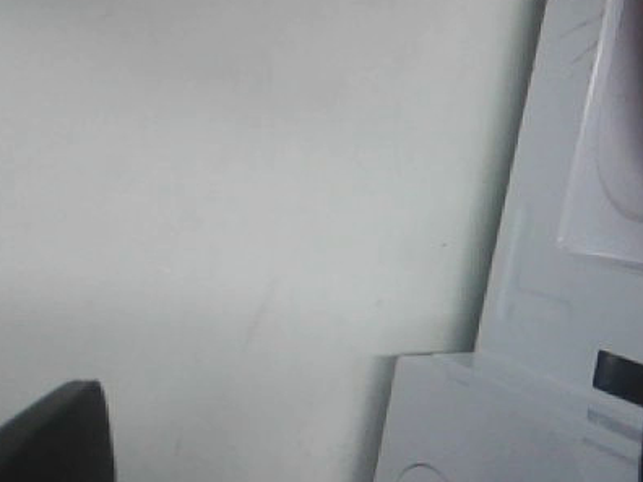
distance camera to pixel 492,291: 255 millimetres
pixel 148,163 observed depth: 237 millimetres
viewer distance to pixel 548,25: 279 millimetres
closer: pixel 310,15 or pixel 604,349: pixel 604,349
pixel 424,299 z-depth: 299 millimetres
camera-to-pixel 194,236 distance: 248 millimetres
